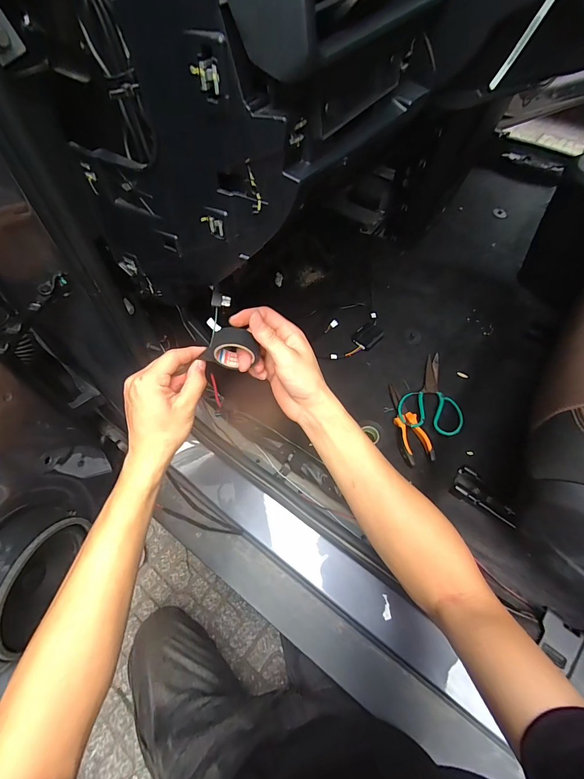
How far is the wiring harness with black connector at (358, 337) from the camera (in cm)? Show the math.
Edges: (324, 334), (379, 325)
Real size across the line of sight ≈ 12.4 cm
Apparent size = √((379 - 324)² + (334 - 325)²) = 56 px
Focal length ≈ 350 px
Depth = focal length × real size / apparent size = 350 × 12.4 / 56 = 77.5 cm
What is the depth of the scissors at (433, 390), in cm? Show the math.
Edges: (427, 358), (459, 433)
Real size across the line of sight ≈ 16.4 cm
Apparent size = √((459 - 427)² + (433 - 358)²) = 82 px
Depth = focal length × real size / apparent size = 350 × 16.4 / 82 = 70.0 cm
